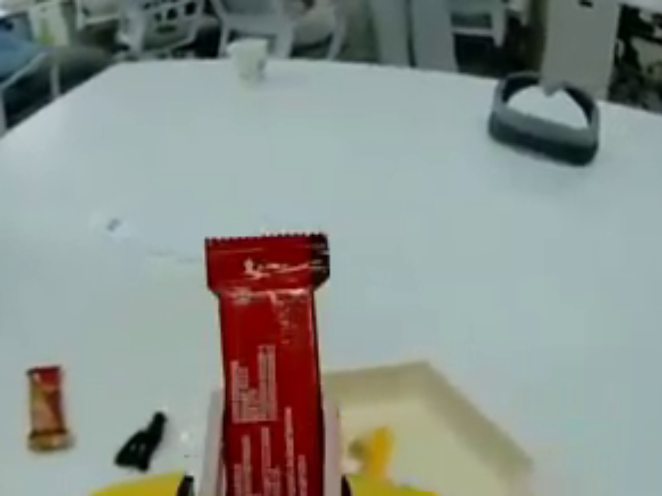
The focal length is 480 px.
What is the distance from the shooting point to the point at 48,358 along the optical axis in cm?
38.3

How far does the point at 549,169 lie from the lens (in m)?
0.602

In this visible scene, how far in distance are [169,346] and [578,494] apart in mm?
354

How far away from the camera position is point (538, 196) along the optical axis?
0.554 meters

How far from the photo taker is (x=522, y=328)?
40.2cm

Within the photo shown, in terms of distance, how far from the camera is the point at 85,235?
1.723ft

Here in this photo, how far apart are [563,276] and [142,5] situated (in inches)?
91.25

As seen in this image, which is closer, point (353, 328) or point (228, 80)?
point (353, 328)

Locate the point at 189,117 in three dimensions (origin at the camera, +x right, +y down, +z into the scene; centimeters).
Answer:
(-23.4, -22.3, 76.8)

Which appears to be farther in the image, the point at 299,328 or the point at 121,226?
the point at 121,226

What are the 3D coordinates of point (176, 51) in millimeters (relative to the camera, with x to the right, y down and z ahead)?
(-751, -997, 2190)

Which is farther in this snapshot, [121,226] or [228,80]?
[228,80]

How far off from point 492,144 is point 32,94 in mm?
1867

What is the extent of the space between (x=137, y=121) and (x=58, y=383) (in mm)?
547

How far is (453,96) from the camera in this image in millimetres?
788

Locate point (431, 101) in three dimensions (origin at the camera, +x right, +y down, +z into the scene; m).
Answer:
(0.172, -0.243, 0.772)

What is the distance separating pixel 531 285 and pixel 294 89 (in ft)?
1.849

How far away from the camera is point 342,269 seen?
18.40 inches

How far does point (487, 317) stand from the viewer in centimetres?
41.4

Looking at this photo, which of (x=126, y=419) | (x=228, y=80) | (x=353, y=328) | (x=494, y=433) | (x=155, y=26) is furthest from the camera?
(x=155, y=26)

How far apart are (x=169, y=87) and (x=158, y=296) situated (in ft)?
1.969

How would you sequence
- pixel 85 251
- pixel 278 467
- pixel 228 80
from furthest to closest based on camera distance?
pixel 228 80, pixel 85 251, pixel 278 467

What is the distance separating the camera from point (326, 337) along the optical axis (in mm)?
403
